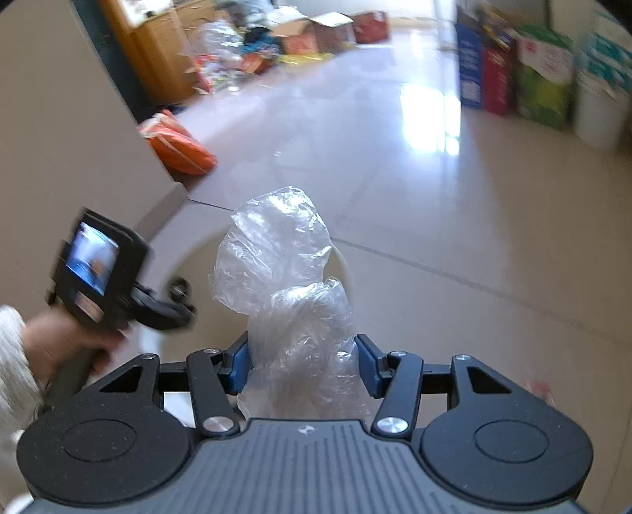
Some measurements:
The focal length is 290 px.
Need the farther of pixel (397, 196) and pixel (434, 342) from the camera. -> Pixel (397, 196).
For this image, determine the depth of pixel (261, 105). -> Around 137.1 centimetres.
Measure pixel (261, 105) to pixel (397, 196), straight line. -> Around 107.4 centimetres.
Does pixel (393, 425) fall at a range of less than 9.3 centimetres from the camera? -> Yes.
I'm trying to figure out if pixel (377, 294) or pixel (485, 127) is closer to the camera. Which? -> Pixel (377, 294).
